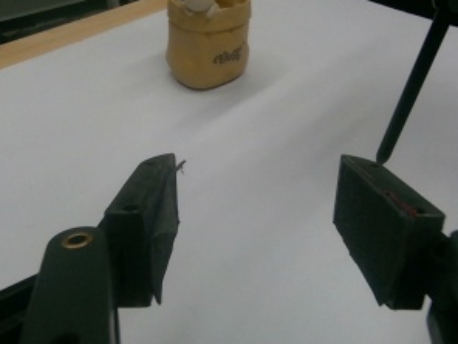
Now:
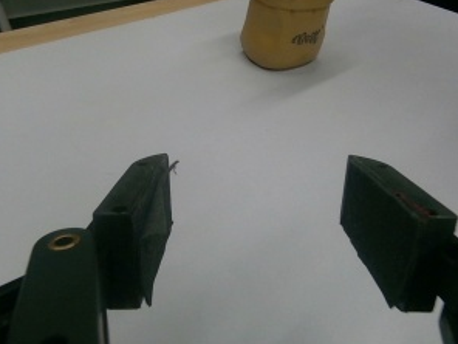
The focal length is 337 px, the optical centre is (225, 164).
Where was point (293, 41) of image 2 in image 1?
[214, 61]
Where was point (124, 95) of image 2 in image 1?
[47, 135]
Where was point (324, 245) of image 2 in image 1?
[241, 277]
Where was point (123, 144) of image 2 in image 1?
[44, 192]
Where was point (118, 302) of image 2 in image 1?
on the gripper
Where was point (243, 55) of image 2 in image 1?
[171, 76]
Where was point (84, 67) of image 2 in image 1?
[6, 107]
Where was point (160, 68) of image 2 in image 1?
[86, 100]
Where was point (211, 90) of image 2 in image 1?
[137, 119]
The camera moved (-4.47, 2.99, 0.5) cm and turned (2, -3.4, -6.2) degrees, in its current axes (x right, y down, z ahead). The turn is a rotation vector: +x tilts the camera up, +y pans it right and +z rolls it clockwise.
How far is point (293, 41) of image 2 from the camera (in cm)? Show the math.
Same point in image 1: (214, 61)
Lens distortion: small
With the camera's turn undone = (214, 61) rotated by (-2, 3.4, 6.2) degrees = (244, 74)
Shift in x = 244 - 293 = -49 px
Pixels from centre = 244 - 225 = 19 px
Depth = (focal length * move right - pixels from centre * move ahead) / shift = (337 * (-4.47) - 19 * 0.5) / (-49) = (-1506.39 - 9.5) / (-49) = -1515.89 / (-49) = 30.9 cm
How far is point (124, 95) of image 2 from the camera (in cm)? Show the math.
Same point in image 1: (47, 135)
Lens distortion: small
With the camera's turn undone = (47, 135) rotated by (-2, 3.4, 6.2) degrees = (76, 130)
Shift in x = 76 - 124 = -48 px
Pixels from centre = 76 - 225 = -149 px
Depth = (focal length * move right - pixels from centre * move ahead) / shift = (337 * (-4.47) - (-149) * 0.5) / (-48) = (-1506.39 - (-74.5)) / (-48) = -1431.89 / (-48) = 29.8 cm
